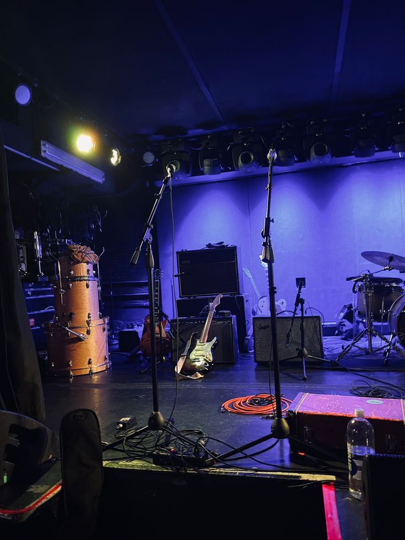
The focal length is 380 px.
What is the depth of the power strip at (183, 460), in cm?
182.3
